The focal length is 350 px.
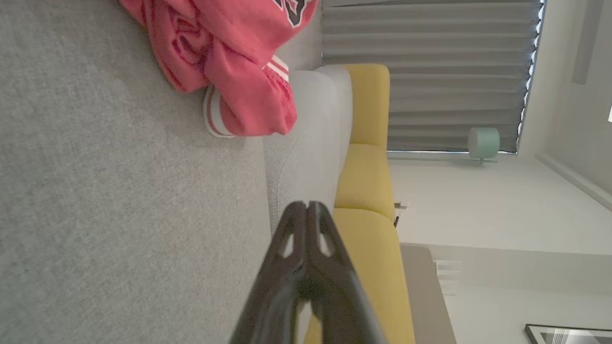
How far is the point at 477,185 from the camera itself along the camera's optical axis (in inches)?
112.06

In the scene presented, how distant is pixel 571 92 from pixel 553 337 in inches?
95.87

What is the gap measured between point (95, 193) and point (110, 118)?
1.27 inches

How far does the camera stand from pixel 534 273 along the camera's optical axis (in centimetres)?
195.8

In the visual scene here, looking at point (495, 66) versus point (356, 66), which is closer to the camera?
point (356, 66)

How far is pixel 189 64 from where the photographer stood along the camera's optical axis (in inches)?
6.69

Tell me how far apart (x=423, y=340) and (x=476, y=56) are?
291.7cm

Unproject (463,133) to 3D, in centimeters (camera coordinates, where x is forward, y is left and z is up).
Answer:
(362.5, -164.7, 39.8)

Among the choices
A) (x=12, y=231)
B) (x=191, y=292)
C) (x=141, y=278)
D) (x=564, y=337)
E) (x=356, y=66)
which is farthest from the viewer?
(x=356, y=66)

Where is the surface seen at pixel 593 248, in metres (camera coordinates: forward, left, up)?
(1.934, -1.658, -0.439)

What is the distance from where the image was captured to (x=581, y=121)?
2.953 meters

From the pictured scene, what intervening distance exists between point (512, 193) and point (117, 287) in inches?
121.00

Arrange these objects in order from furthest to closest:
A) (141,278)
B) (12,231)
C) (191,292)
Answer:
(191,292), (141,278), (12,231)

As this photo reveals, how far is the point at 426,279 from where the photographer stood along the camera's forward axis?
1.732 metres

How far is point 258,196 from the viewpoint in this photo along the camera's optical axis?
347mm

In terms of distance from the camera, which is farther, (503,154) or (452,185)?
(503,154)

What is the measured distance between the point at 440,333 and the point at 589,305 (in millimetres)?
1129

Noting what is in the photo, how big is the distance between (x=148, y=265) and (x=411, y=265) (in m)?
1.850

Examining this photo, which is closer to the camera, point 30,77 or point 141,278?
point 30,77

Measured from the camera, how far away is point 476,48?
3.321 m

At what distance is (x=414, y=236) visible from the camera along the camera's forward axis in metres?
2.093

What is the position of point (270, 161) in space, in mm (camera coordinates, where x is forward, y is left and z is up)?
(657, 68, 20)

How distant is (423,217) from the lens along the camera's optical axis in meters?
2.344
